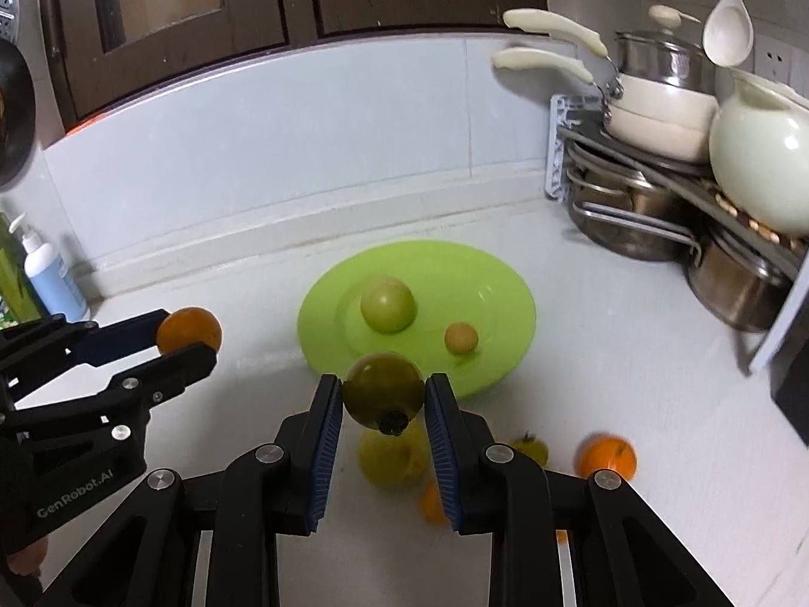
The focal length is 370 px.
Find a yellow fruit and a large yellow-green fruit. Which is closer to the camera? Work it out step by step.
Yellow fruit: at (383, 390), depth ≈ 11.4 cm
Large yellow-green fruit: at (389, 309), depth ≈ 31.5 cm
Compare the depths: 11.4 < 31.5
Answer: yellow fruit
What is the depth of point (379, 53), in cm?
37.7
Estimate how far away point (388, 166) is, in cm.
46.7
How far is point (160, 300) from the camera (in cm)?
42.6
